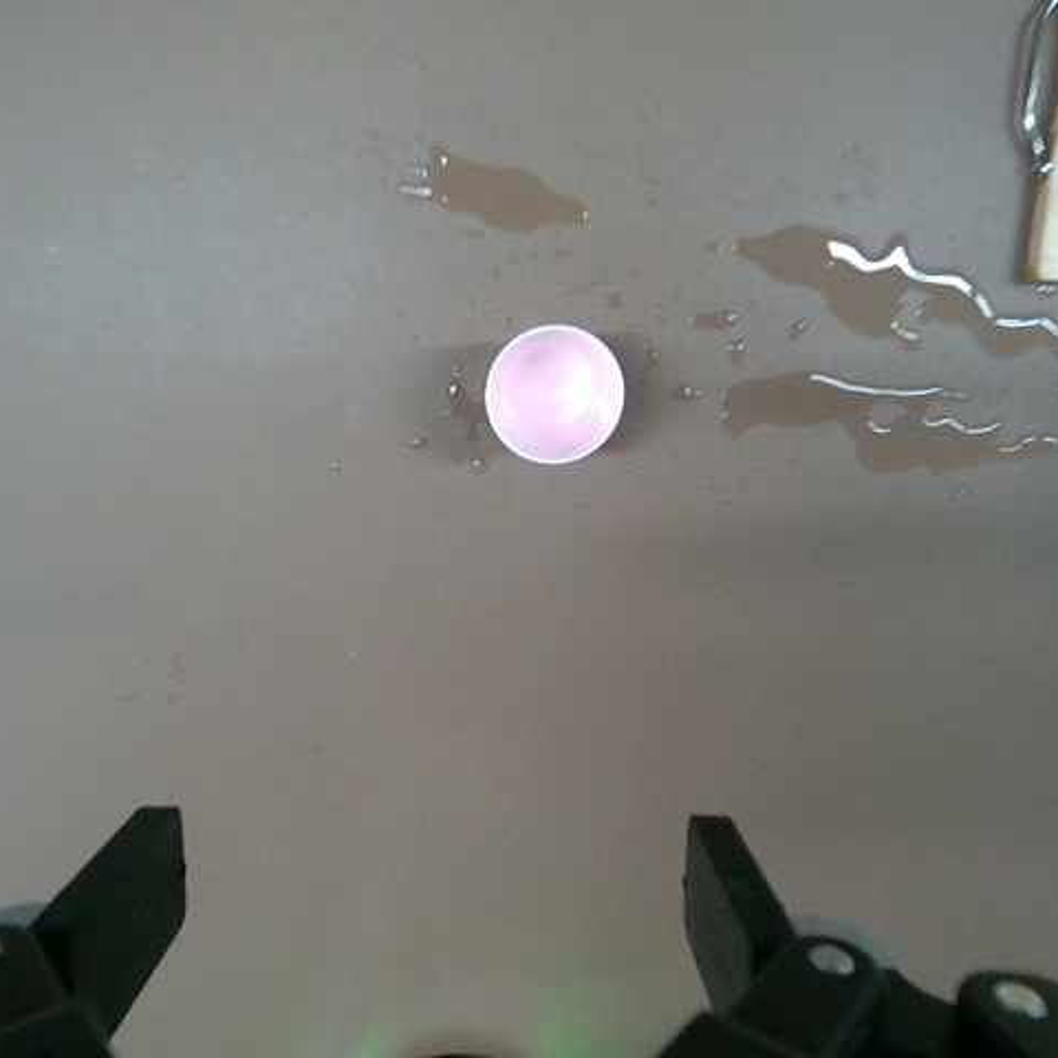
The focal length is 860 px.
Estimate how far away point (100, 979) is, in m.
0.12
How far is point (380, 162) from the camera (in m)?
0.53
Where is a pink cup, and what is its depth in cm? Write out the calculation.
Location: (554, 395)
Edge pixels: (483, 394), (624, 394)
Size in pixels = 624 − 483 = 141 px
Actual size ≈ 8.0 cm
Depth = focal length × actual size / size in pixels = 860 × 8.0 / 141 = 48.8 cm
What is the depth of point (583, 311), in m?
0.55
